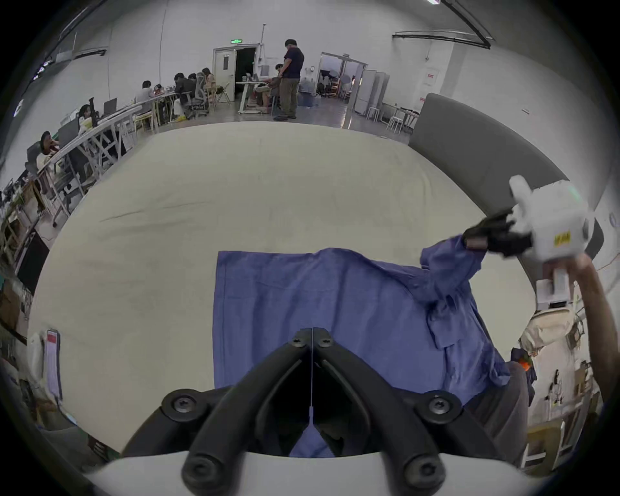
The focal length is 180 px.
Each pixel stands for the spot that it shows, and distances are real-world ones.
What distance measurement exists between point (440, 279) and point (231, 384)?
0.368 metres

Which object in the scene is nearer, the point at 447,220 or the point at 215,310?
the point at 215,310

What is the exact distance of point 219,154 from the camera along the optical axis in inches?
23.31

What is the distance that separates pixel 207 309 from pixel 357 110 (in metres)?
7.450

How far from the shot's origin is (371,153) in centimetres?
82.6

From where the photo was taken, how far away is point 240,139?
0.711 metres

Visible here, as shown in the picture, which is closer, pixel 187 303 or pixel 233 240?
pixel 187 303

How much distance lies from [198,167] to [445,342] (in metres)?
0.822

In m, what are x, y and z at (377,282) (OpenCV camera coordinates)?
(0.128, 0.064, 0.331)

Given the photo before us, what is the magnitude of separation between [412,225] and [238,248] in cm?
45.3

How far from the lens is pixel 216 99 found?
374.4 centimetres

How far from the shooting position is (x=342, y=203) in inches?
18.75

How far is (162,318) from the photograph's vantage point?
222 millimetres

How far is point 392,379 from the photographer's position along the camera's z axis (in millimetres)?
215

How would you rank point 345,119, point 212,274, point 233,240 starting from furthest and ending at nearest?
point 345,119 > point 233,240 > point 212,274

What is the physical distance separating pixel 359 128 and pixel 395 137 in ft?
3.626

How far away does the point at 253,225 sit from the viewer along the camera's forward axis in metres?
0.378

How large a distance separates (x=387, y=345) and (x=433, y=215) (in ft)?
1.600

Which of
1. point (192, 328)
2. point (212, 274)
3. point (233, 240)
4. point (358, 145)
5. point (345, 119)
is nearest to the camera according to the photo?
point (192, 328)

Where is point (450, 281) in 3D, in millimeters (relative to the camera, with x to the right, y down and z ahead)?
(245, 58, 258)

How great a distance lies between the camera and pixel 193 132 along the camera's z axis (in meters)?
0.780

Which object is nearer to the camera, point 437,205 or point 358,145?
point 437,205

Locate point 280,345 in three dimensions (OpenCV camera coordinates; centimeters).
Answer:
(-4.2, 13.8, 23.9)
